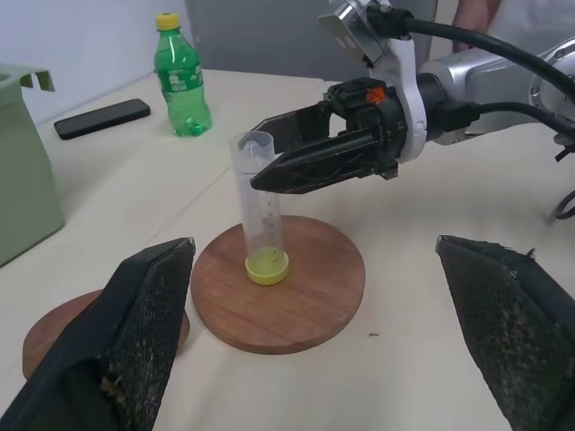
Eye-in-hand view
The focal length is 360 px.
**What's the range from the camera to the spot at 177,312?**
The camera is 8.7 cm from the spot at 177,312.

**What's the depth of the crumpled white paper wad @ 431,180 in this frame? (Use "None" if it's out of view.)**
None

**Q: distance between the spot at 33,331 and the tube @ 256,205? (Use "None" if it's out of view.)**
Roughly 19.9 cm in a straight line.

